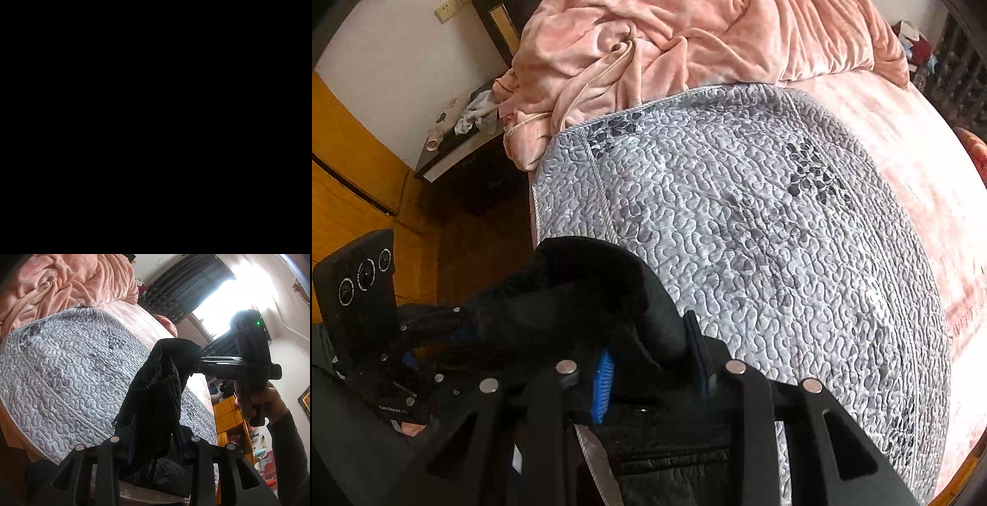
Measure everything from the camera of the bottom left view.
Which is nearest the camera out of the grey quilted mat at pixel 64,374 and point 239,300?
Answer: The grey quilted mat at pixel 64,374.
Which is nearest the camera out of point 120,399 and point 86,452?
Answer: Point 86,452.
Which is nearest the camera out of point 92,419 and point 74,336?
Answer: Point 92,419.
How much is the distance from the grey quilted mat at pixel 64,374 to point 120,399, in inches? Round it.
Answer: 9 in.
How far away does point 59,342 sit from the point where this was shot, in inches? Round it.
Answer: 12 in.
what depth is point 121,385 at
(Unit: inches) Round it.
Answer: 17 in.
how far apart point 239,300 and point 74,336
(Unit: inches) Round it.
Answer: 151 in.
